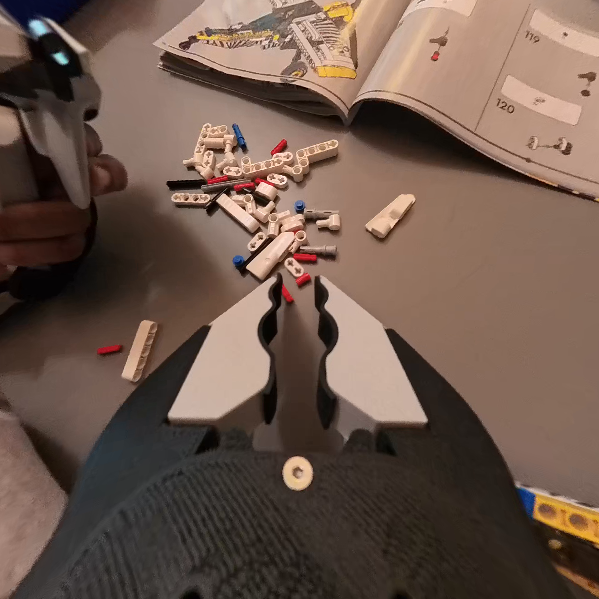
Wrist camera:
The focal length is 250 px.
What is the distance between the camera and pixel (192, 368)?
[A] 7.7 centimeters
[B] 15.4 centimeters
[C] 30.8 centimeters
[A] 7.7 centimeters

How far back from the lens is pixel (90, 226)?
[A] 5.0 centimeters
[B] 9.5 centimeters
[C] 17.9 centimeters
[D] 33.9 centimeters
[C] 17.9 centimeters

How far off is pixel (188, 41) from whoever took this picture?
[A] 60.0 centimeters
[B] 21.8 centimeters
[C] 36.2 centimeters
[B] 21.8 centimeters

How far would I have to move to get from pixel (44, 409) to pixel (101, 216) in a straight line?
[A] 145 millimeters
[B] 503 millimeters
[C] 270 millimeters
[A] 145 millimeters

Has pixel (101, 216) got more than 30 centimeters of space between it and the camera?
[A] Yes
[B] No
[B] No

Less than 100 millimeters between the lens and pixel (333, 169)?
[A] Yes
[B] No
[B] No

